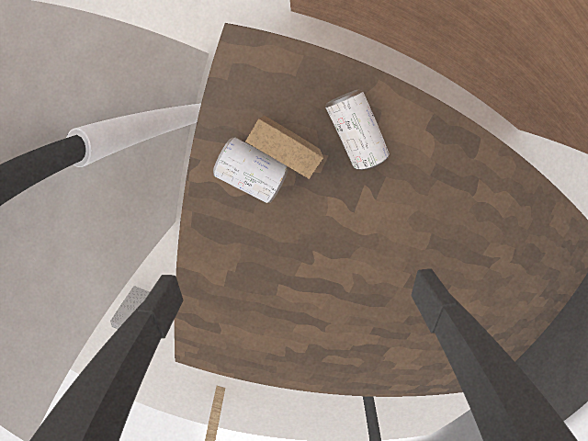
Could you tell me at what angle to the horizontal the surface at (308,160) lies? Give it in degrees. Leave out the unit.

0

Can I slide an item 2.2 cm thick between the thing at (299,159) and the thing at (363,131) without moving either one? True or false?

True.

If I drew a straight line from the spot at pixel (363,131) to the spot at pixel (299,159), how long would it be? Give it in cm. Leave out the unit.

10.6

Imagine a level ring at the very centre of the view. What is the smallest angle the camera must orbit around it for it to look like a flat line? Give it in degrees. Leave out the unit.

63

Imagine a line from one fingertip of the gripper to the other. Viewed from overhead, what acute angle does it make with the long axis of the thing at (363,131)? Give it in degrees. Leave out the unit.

64

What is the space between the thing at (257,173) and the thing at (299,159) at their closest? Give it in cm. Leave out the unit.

0.7

